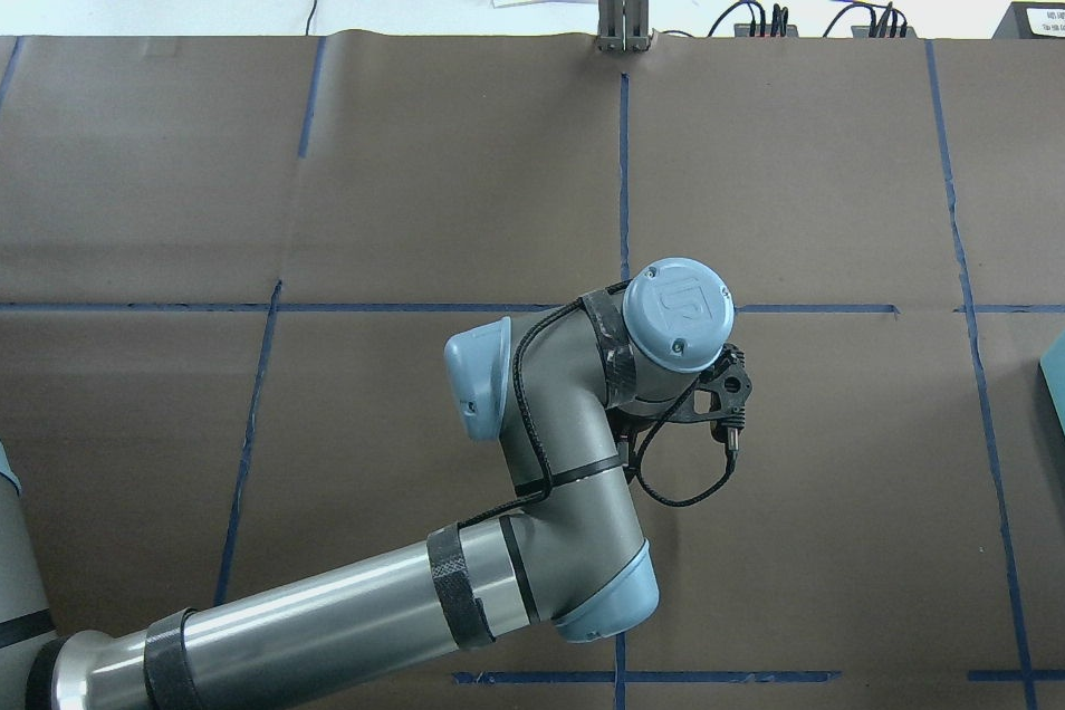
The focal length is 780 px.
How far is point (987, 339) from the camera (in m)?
0.890
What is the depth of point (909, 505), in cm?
82.2
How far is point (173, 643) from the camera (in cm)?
46.1
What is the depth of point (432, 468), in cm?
82.8
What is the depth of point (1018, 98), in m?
1.013
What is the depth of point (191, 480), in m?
0.823
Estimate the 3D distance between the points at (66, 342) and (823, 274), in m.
0.863
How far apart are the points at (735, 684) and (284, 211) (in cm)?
74.6
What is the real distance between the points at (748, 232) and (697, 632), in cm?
46.8
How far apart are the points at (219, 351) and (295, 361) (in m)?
0.089
